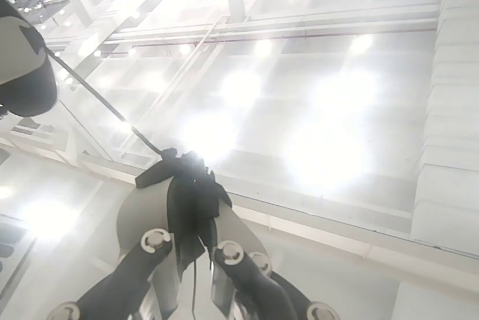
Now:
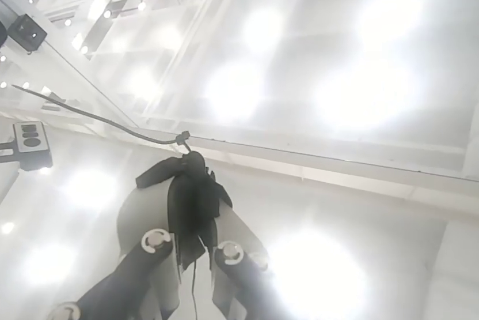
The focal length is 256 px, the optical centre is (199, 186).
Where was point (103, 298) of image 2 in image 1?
on the gripper
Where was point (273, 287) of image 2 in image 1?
moved
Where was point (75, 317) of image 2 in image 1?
on the gripper
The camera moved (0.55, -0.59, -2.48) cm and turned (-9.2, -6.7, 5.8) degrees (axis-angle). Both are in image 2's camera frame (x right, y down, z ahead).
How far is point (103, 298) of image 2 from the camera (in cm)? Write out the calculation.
In image 1: it moves with the camera, so can't triangulate
Estimated depth: about 8.0 cm
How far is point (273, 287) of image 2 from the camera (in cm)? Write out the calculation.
In image 1: it moved, so can't triangulate
Estimated depth: about 8.5 cm
